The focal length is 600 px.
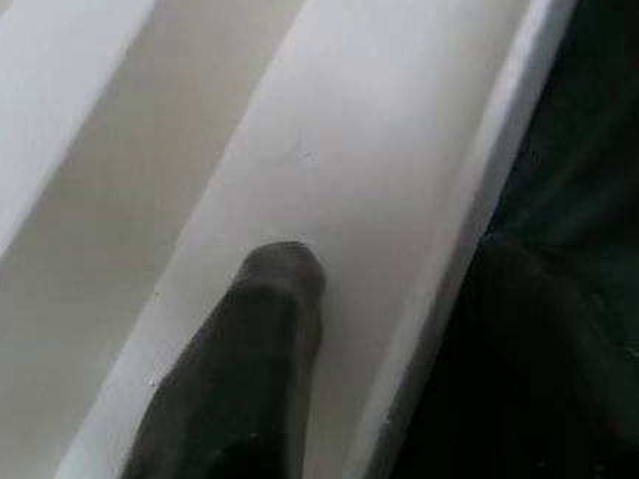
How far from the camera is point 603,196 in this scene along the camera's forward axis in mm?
100

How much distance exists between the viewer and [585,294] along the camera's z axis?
0.07m

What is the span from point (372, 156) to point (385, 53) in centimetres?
2.7

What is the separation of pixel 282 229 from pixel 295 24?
0.178 feet

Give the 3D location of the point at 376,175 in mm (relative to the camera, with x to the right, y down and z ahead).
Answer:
(12, -13, 122)

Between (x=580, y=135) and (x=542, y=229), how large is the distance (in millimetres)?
19

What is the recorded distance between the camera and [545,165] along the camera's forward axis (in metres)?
0.11

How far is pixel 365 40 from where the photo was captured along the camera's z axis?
13.8 cm

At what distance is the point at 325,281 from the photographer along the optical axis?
0.368 ft

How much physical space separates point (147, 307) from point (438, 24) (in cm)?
8.8

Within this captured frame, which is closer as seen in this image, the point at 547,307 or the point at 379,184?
the point at 547,307

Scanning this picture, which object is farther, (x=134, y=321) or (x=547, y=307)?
(x=134, y=321)

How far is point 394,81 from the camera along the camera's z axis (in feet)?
0.43

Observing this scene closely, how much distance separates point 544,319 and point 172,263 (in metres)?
0.08

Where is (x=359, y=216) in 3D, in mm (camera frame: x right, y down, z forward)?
(8, -5, 119)

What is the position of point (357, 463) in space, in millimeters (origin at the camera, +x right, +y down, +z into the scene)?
(5, 27, 72)

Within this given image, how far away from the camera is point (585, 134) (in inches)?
4.13

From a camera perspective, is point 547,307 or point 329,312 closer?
point 547,307

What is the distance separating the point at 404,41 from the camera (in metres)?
0.13

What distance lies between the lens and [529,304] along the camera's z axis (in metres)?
0.07

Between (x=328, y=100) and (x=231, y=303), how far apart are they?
2.93 inches
